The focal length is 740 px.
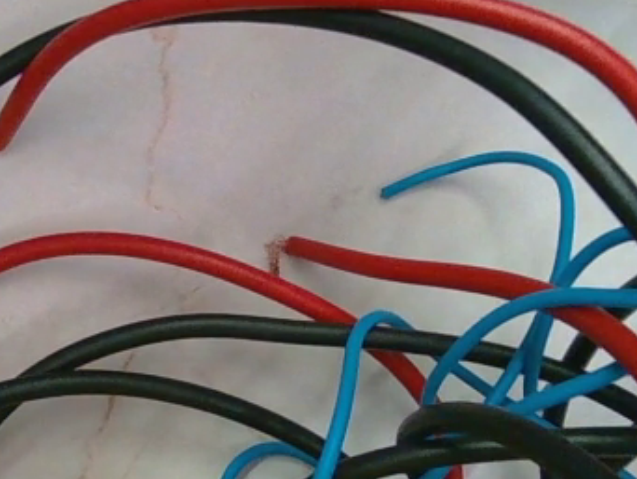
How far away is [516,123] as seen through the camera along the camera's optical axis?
13.7 cm

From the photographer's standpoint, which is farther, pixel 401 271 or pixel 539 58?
pixel 539 58

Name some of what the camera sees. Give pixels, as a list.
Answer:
- blue wire [343,396]

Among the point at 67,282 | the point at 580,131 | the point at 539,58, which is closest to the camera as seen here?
the point at 580,131

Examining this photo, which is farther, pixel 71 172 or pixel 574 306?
pixel 71 172

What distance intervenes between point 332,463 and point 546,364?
3.6 cm

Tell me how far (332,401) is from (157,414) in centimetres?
2.7

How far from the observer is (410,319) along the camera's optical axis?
0.122m

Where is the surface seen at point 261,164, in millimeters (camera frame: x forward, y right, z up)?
(120, -9, 12)

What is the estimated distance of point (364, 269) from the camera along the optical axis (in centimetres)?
11.3

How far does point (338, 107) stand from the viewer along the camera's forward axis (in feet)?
0.414

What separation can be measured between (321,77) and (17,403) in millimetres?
72

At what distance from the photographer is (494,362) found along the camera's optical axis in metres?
0.104

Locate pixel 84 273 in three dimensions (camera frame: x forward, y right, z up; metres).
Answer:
(0.107, -0.035, -0.005)

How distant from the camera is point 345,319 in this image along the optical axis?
10.8 centimetres

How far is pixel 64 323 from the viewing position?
10.4cm

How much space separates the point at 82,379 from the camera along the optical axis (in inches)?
3.74

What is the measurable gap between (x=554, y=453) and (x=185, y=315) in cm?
5.2
